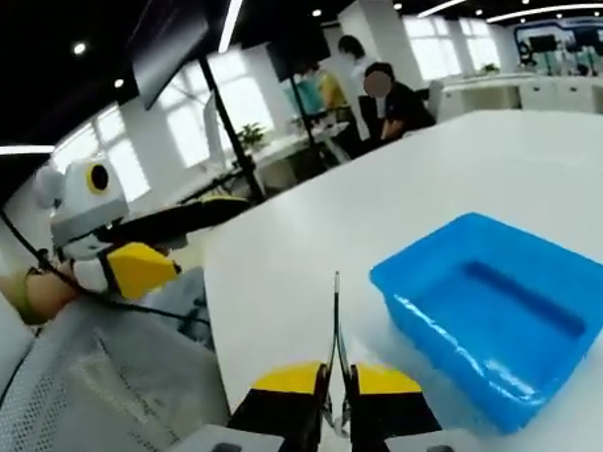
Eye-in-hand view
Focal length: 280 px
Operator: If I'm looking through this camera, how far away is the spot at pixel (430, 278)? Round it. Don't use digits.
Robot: Twenty-three centimetres
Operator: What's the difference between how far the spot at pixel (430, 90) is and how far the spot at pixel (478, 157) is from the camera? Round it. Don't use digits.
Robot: One hundred forty-six centimetres
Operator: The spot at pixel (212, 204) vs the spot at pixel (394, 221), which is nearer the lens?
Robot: The spot at pixel (212, 204)
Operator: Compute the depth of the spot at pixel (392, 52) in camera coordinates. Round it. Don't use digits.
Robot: Three hundred thirty centimetres
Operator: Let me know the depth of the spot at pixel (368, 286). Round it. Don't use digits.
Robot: Twenty-nine centimetres
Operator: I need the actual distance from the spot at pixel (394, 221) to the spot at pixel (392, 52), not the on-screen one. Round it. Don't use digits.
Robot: Four hundred centimetres
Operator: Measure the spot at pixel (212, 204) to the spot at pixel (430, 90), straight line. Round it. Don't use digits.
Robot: Two hundred thirty-one centimetres
